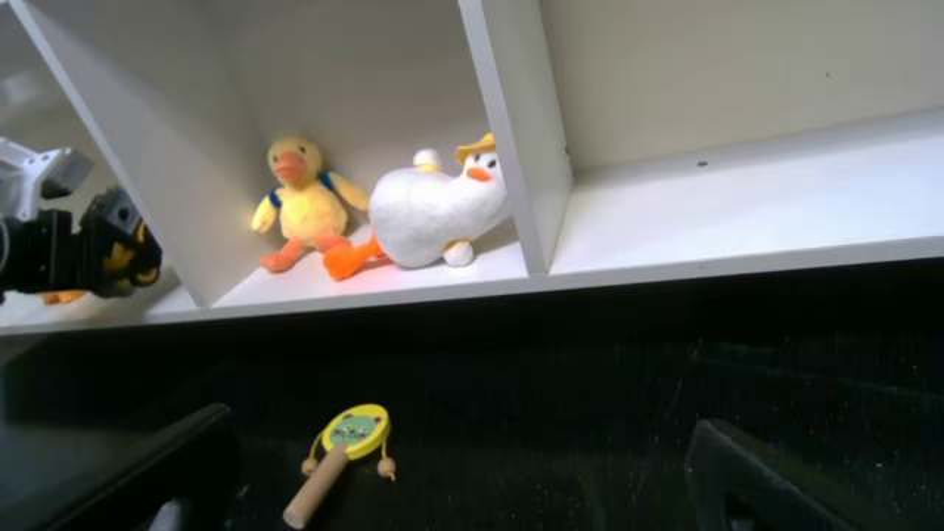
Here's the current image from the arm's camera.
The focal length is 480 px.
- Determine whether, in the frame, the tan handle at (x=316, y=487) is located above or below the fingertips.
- The tan handle at (x=316, y=487) appears below the fingertips in the frame.
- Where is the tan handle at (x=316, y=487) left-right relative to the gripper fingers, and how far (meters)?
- 0.100 m to the left or so.
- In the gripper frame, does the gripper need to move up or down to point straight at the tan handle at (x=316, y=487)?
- In the gripper's frame, the vertical direction toward the tan handle at (x=316, y=487) is down.
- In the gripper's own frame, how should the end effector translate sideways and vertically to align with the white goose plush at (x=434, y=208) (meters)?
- Move the gripper 0.030 m to the left and 0.053 m down.
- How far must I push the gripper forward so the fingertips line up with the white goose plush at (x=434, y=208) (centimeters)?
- Estimated 25.5 cm.
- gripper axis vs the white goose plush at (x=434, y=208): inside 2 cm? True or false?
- False.
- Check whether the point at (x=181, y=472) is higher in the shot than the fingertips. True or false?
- False.
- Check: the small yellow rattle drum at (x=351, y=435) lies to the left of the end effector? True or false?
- True.
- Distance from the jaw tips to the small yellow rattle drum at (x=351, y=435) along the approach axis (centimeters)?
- Something like 17.0 cm.
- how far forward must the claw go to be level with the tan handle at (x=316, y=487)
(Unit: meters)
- 0.128 m forward.
